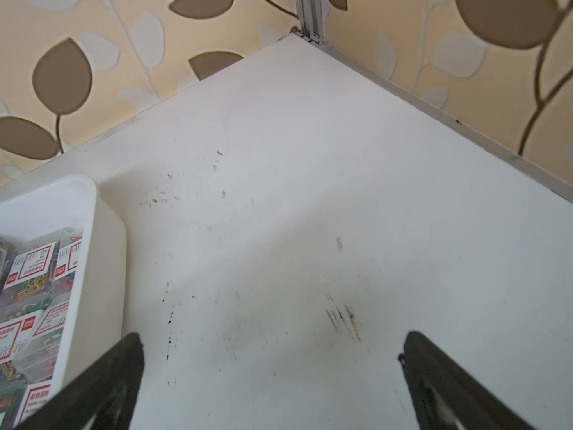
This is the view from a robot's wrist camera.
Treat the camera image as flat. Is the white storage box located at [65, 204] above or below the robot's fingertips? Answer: The white storage box located at [65, 204] appears above the robot's fingertips in the camera image.
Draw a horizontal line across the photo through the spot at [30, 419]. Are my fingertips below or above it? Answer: In the photo, the fingertips are above the spot at [30, 419].
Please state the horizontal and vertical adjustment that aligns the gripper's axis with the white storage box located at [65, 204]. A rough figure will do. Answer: It's 23 cm to the left and 5 cm down.
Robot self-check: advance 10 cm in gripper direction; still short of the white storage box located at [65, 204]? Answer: yes
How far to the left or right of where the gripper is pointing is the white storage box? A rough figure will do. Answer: I'd say 23 cm to the left.
